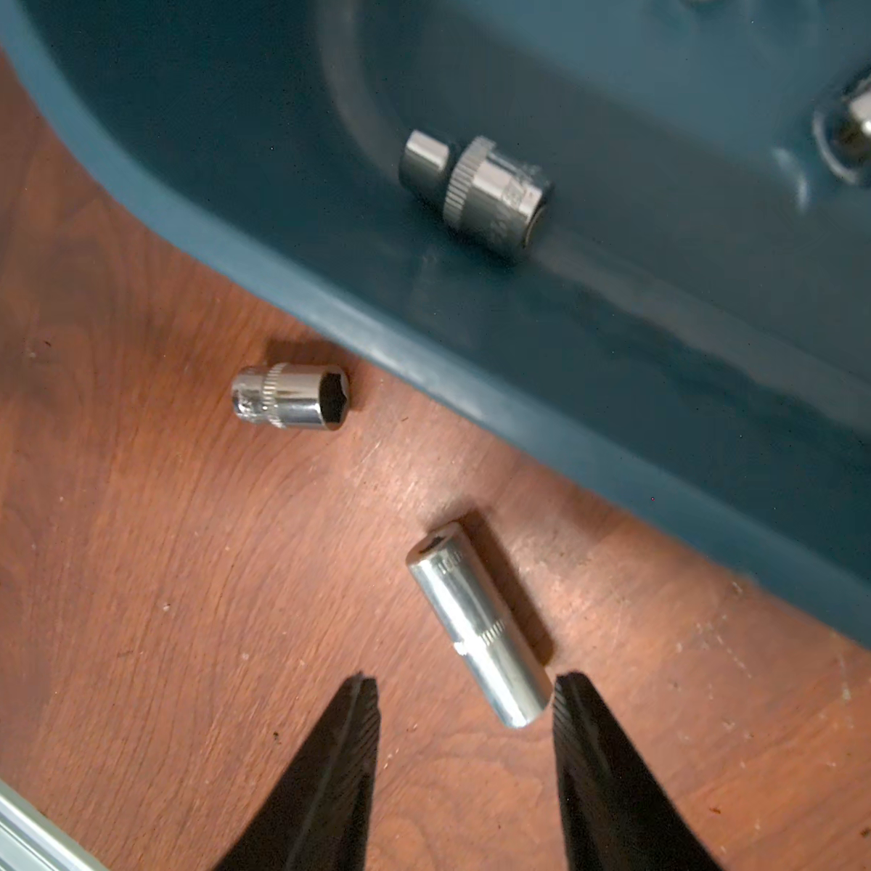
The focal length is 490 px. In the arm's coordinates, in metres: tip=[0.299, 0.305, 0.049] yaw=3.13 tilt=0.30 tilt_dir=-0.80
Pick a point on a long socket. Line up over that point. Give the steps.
Long socket: at (477, 627)
Where the gripper would land: (500, 627)
Gap right in the picture: about -0.006 m
Gap up in the picture: about 0.000 m
Picture right, in the arm's axes = (cos(yaw), sin(yaw)) = (cos(3.13), sin(3.13)) = (-1.000, 0.012)
Picture up, in the arm's axes = (-sin(yaw), cos(yaw)) = (-0.012, -1.000)
Move = gap right * picture right + gap up * picture up = -0.006 * (-1.000, 0.012) + 0.000 * (-0.012, -1.000) = (0.006, 0.000) m
Target = tip + move = (0.299, 0.305) + (0.006, 0.000) = (0.305, 0.305) m
Length of the move = sqrt(0.006^2 + 0.000^2) = 0.006 m
Lined up before the move (within 0.02 m)? 0.006 < 0.02, so yes
